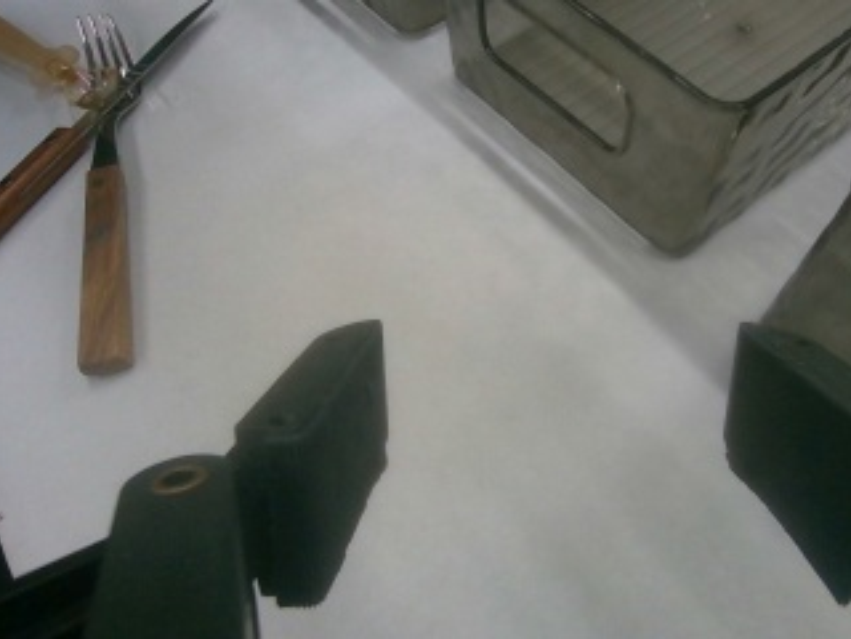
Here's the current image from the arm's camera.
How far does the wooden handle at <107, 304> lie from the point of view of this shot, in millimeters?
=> That's 216mm.
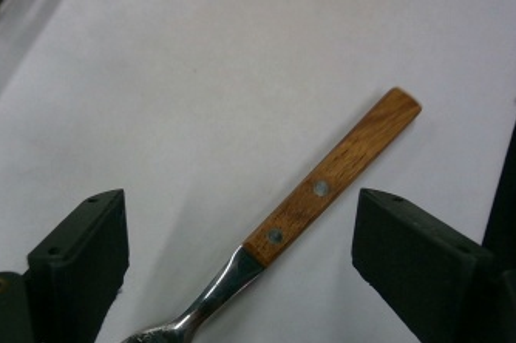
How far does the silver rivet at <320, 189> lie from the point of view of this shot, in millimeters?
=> That's 132mm.
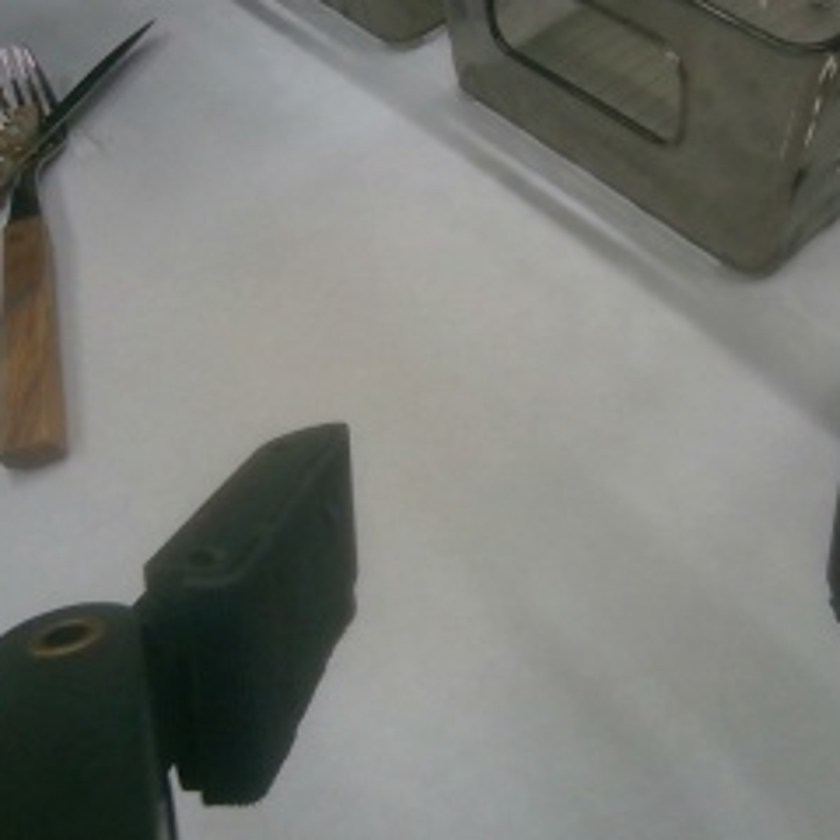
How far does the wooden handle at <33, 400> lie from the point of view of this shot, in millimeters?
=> That's 219mm.
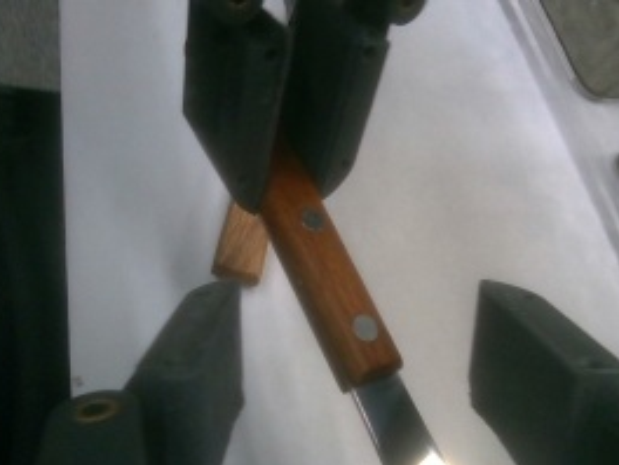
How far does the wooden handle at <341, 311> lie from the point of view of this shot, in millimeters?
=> That's 104mm.
